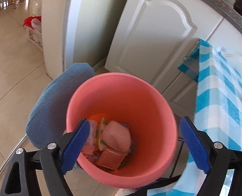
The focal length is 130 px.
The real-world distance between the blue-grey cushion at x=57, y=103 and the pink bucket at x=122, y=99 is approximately six inches.
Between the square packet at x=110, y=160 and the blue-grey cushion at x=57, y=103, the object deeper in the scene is the square packet.
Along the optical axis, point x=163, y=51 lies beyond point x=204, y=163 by twenty inches.
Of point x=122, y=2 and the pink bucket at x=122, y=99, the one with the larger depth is point x=122, y=2.
